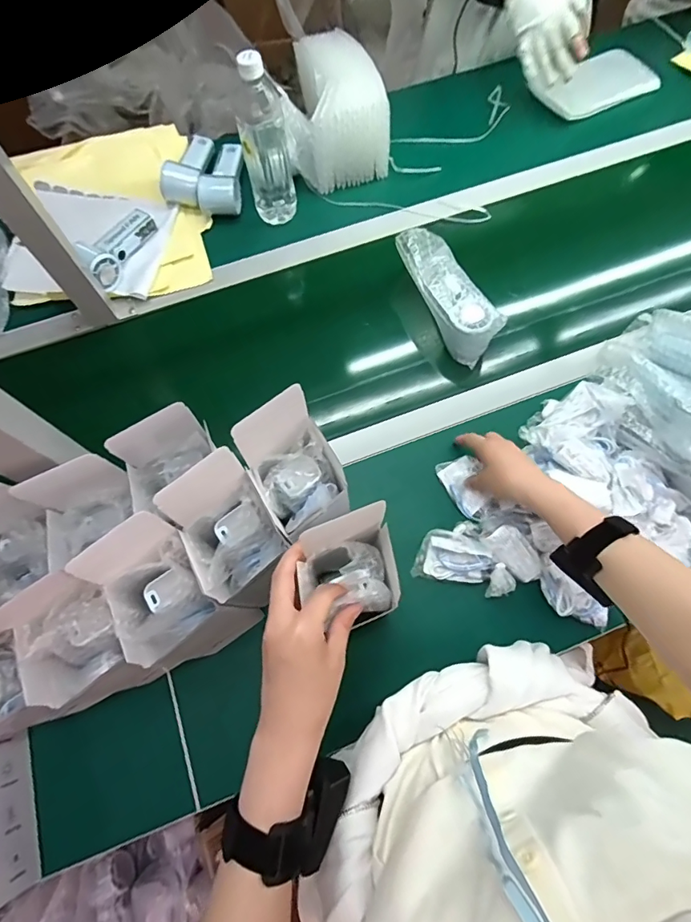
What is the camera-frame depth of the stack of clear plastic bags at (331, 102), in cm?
75.3
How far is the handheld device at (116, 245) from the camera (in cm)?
70.2
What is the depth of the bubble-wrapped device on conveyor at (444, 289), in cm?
65.5
